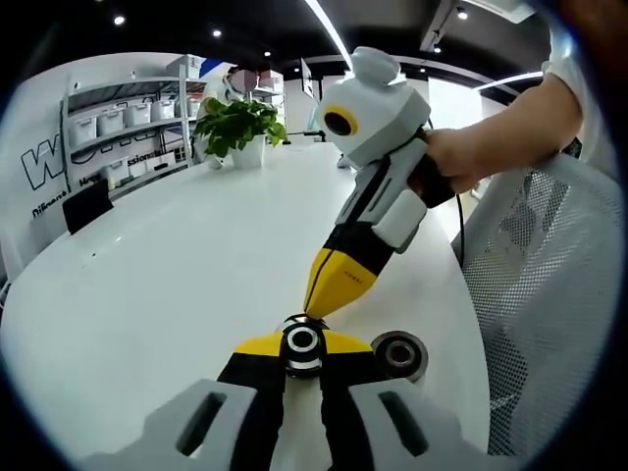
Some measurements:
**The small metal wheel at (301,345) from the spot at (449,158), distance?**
About 17.1 cm.

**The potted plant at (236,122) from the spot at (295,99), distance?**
About 559.8 cm.

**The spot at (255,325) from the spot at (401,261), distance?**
About 16.8 cm.

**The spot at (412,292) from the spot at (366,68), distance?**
About 19.3 cm.

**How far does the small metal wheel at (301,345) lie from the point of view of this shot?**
Somewhere near 12.3 cm.

